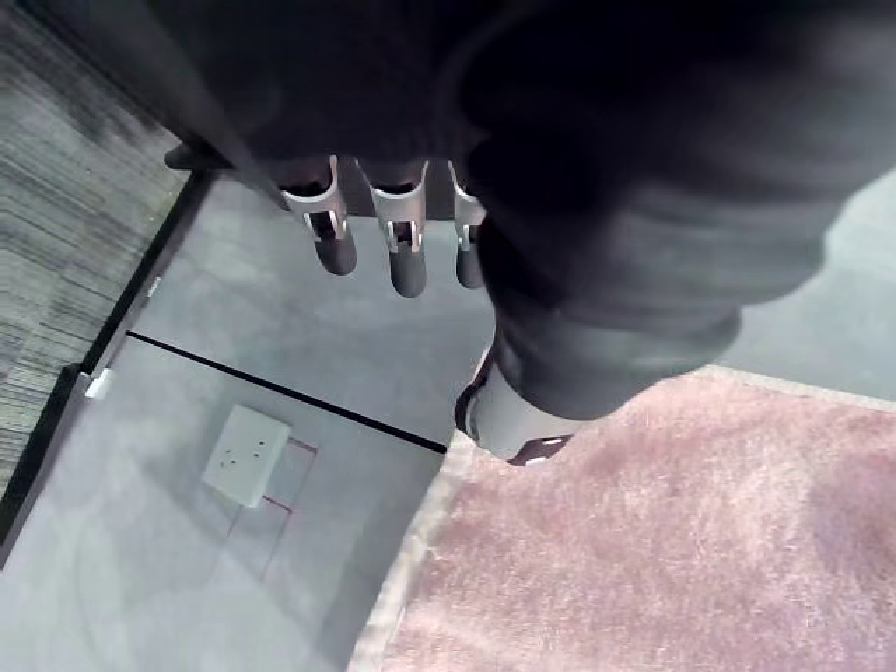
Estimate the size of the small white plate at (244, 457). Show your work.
Real size ≈ 9.0 cm
Endpoints: (226, 497), (264, 415)
Size in pixels = sqrt((264 - 226)^2 + (497 - 415)^2) = 90 px
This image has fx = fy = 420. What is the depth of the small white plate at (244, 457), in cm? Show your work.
Distance from the camera = focal length * real size / size in pixels = 420 * 9.0 / 90 = 42.0 cm
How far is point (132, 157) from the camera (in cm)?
61.6
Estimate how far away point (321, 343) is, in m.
0.463
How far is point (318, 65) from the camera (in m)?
0.061
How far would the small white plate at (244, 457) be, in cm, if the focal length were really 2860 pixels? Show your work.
Distance from the camera = focal length * real size / size in pixels = 2860 * 9.0 / 90 = 286.0 cm
